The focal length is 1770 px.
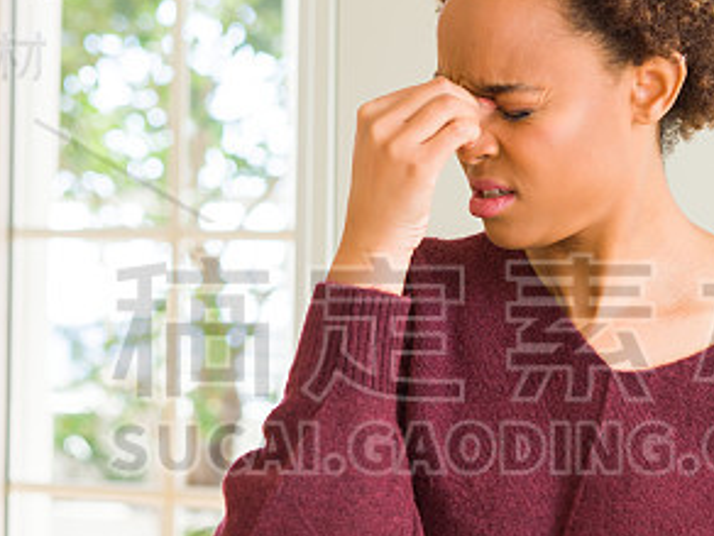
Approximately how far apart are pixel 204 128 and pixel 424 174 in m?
4.50

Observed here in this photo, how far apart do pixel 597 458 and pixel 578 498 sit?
0.09 feet

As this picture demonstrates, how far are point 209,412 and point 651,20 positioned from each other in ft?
14.3

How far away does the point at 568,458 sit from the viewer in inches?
43.8

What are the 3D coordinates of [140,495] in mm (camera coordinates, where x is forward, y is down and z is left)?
(2702, 345, 327)

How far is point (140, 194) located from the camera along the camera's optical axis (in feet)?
19.5

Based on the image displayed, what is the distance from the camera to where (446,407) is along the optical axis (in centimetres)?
112

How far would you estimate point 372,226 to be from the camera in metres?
1.06

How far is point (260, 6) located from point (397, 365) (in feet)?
14.8

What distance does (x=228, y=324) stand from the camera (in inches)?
140

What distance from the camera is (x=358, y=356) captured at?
1.06 m

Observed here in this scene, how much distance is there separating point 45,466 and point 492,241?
79.3 inches

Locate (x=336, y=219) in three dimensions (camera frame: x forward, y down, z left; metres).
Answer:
(1.89, -0.05, 0.02)

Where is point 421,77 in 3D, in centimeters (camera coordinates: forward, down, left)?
(189, -20, -7)

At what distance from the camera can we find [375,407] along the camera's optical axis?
1062 mm

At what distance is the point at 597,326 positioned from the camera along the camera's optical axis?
1.16 metres

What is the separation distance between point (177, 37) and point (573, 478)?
1.72 meters

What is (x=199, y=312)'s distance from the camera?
3.87 meters
